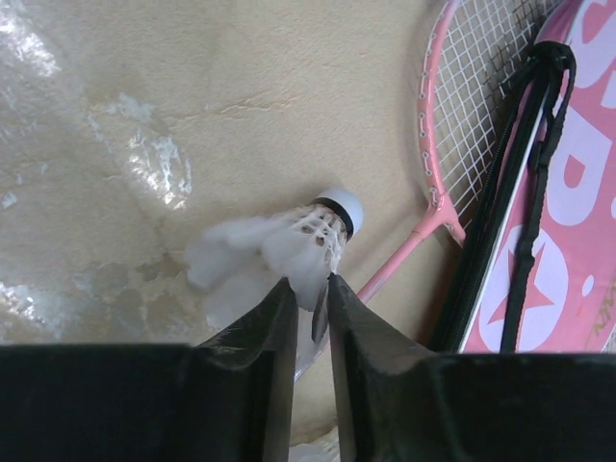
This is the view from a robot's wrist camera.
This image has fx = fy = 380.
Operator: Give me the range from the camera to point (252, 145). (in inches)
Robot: Looks like 6.9 inches.
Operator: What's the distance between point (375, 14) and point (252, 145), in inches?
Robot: My estimate is 3.9 inches.
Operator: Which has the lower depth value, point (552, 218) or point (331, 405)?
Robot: Point (331, 405) is closer.
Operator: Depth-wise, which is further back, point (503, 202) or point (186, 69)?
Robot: Point (503, 202) is farther.
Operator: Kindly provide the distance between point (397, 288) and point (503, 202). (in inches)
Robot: ~3.2 inches
